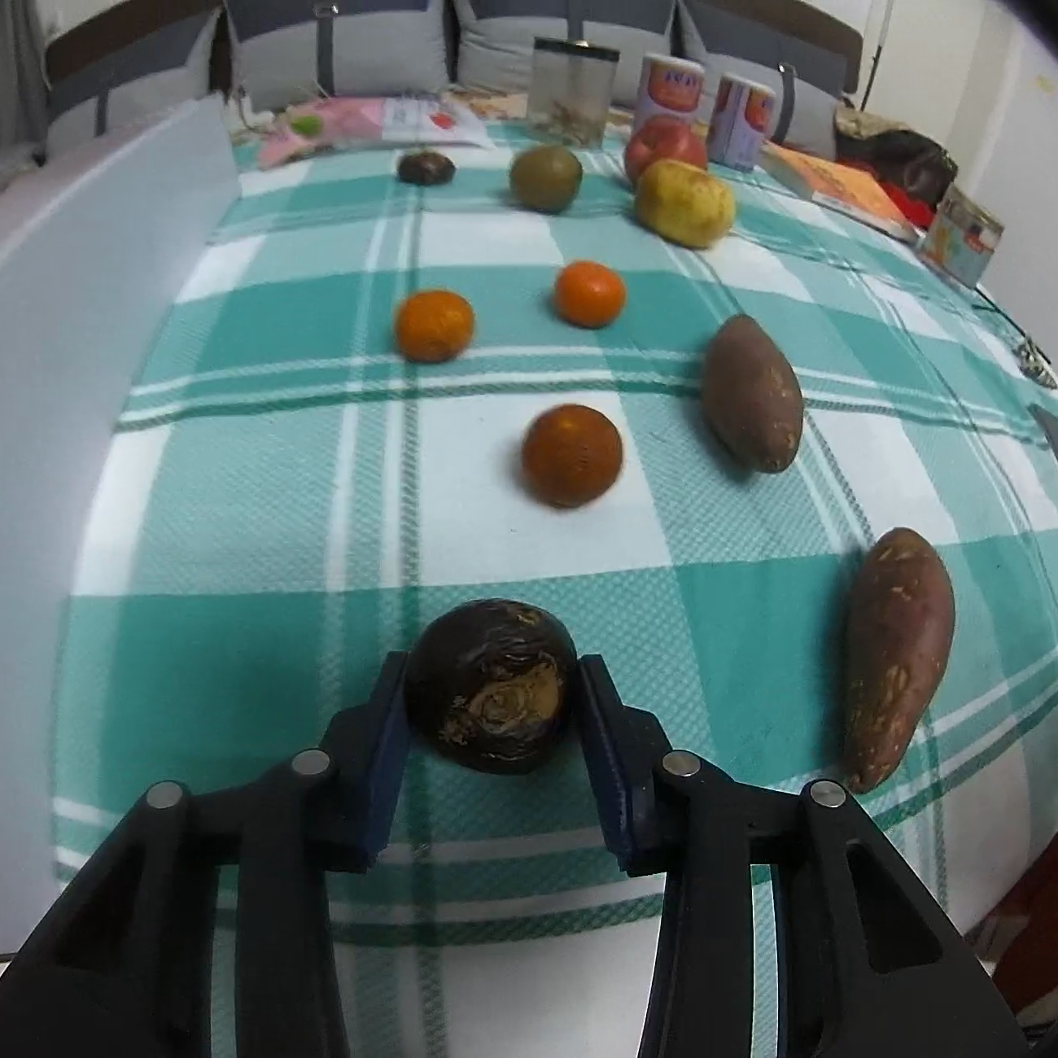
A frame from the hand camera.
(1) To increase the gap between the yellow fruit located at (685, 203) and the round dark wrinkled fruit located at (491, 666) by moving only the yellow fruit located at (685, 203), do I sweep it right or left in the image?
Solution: right
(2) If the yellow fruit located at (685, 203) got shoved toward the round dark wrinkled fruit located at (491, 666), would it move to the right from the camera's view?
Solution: no
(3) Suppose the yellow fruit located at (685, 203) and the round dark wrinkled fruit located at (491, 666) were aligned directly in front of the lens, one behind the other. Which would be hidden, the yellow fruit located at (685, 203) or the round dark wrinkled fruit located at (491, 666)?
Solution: the yellow fruit
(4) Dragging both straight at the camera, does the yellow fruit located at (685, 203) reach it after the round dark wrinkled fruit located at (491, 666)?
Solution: yes
